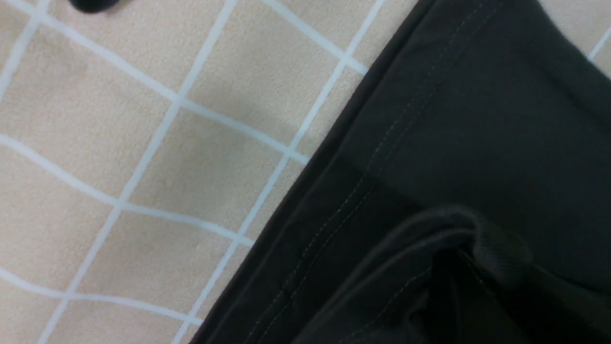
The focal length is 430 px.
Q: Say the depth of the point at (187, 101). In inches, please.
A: roughly 5.8 inches
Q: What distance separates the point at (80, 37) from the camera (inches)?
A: roughly 5.2 inches
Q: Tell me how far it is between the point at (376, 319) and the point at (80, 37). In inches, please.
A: roughly 6.1 inches
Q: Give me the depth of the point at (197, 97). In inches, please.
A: roughly 5.8 inches
